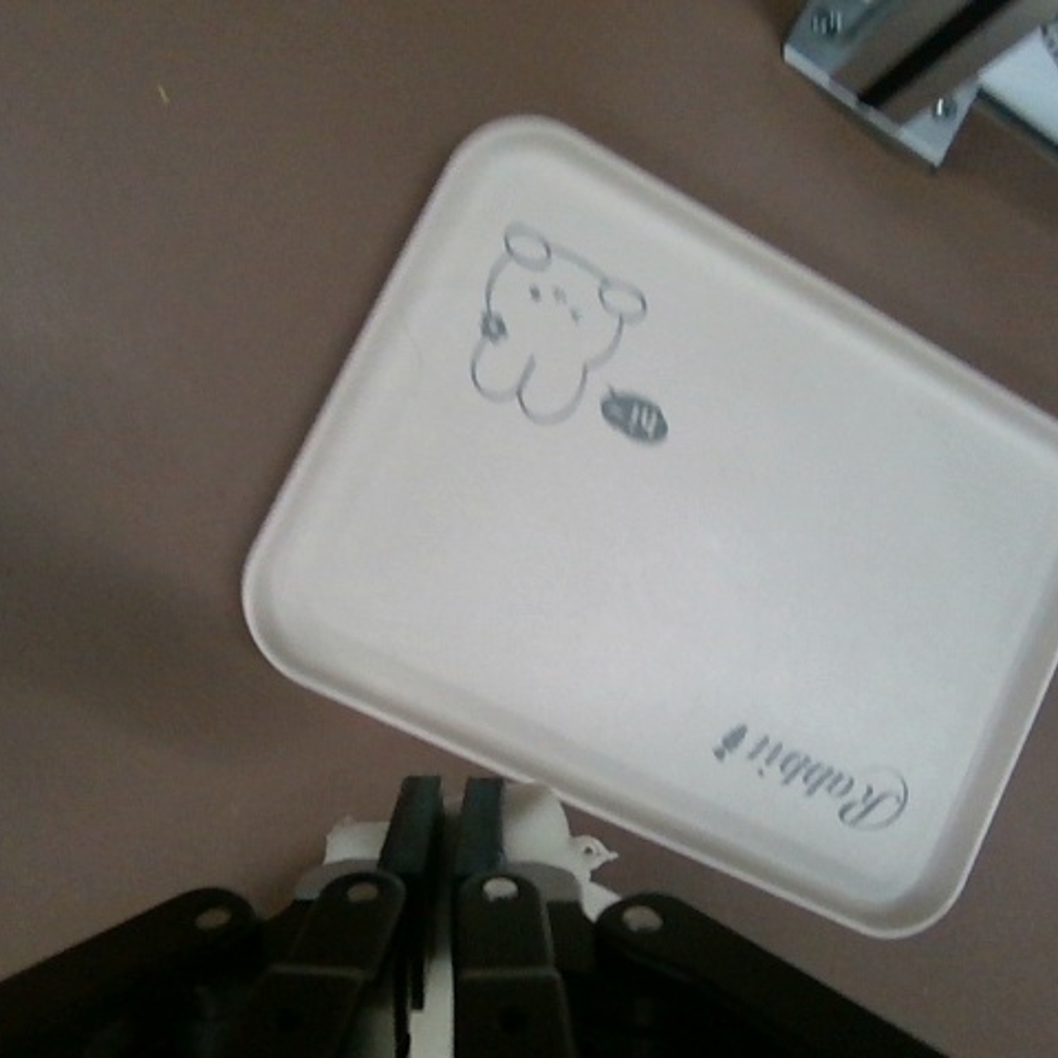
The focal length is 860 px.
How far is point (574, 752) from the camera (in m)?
0.32
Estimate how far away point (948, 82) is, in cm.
30.9
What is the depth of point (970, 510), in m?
0.35
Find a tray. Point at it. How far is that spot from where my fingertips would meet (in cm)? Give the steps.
Where the fingertips would meet: pixel (451, 861), depth ~ 16.4 cm
Tray: pixel (642, 523), depth ~ 32.2 cm
Forward = object depth - fingertip depth = 32.2 - 16.4 = 15.8 cm
Right of the fingertips ~ 6.2 cm
Down from the fingertips ~ -6.8 cm
Distance = sqrt(forward**2 + right**2 + down**2) = sqrt(15.8**2 + 6.2**2 + (-6.8)**2) = 18.3 cm
